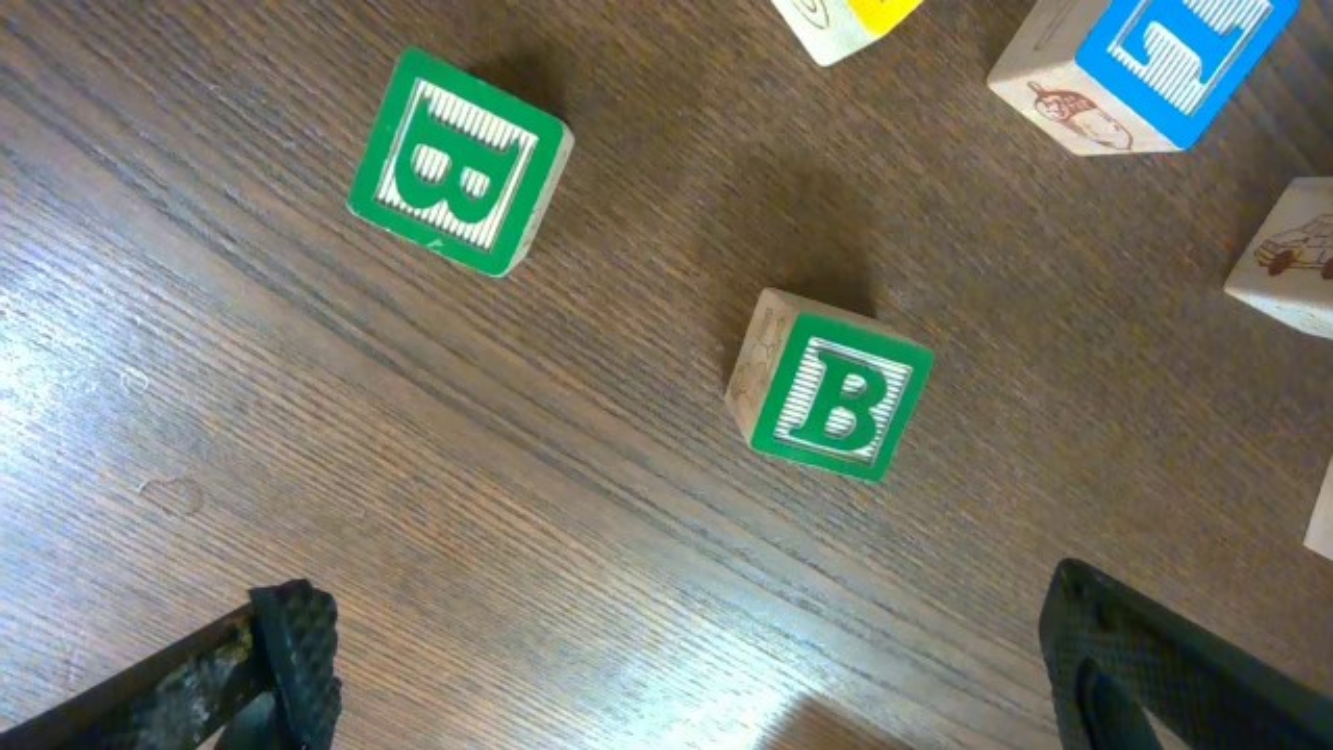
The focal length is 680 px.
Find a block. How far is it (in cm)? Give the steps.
Location: (469, 148)
Edges: (374, 128), (547, 205)
Size in the image = sqrt((547 - 374)^2 + (205 - 128)^2) = 189 px
Actual size: about 3.2 cm
Distance from the camera = focal length * actual size / size in the image = 680 * 3.2 / 189 = 11.5 cm
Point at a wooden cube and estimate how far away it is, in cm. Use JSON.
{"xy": [830, 34], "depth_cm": 13.1}
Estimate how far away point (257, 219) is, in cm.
14.6
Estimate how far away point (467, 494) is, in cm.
16.7
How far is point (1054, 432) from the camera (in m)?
0.174
